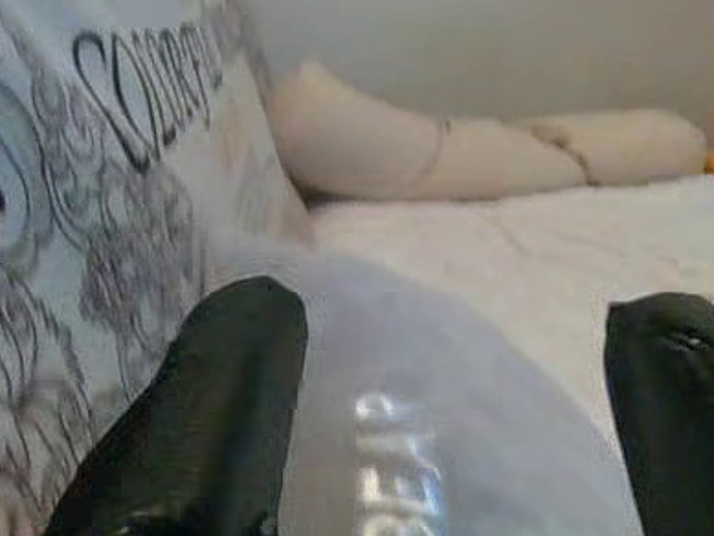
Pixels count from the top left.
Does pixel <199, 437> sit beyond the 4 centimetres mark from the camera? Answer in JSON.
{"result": true}
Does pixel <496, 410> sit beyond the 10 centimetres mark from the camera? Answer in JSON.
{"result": true}
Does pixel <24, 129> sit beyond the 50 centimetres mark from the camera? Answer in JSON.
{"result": false}
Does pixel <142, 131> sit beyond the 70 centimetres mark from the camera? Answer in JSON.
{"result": false}
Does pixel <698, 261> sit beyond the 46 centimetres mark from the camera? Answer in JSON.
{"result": true}
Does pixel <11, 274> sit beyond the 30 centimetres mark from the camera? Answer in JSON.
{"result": false}
